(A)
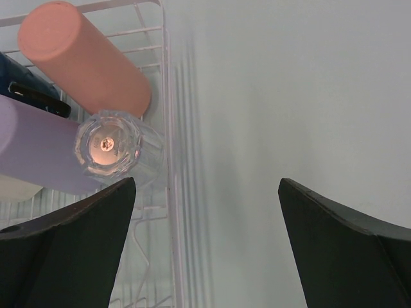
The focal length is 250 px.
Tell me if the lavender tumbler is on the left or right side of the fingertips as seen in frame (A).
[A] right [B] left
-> [B] left
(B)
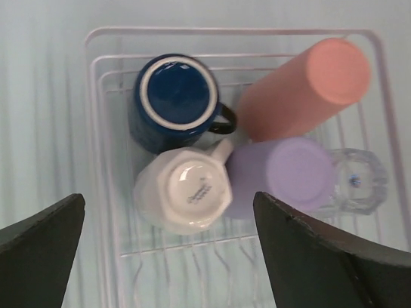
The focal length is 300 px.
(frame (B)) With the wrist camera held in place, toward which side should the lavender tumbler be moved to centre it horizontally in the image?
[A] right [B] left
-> [B] left
